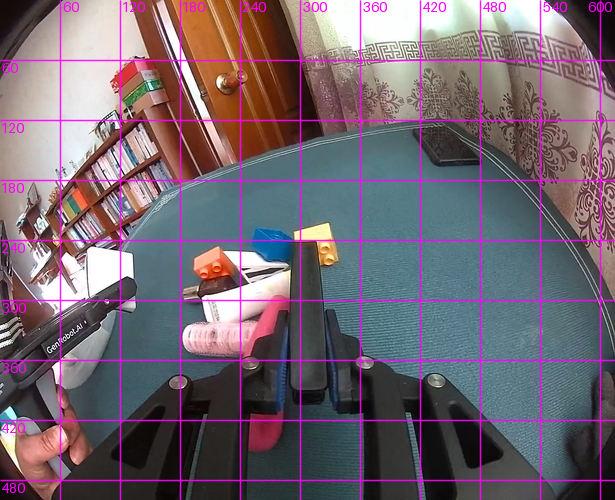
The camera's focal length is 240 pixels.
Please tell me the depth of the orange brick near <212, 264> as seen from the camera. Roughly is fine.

22 cm or so.

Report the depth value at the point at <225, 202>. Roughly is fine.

It's roughly 38 cm from the lens.

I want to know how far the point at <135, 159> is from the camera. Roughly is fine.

Estimated at 103 cm.

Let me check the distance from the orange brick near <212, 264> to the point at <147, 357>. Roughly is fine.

That's roughly 13 cm.

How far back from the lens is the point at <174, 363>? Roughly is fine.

Approximately 18 cm.

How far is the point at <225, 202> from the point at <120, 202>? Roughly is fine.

roughly 140 cm

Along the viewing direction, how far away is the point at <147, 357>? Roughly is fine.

That's 19 cm.

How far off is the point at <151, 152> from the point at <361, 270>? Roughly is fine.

Just about 135 cm.

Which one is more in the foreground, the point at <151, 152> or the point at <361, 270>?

The point at <361, 270> is the nearer one.

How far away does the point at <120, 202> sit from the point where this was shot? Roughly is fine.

I'd say 120 cm.

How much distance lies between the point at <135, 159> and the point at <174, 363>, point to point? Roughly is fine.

Around 138 cm, point to point.

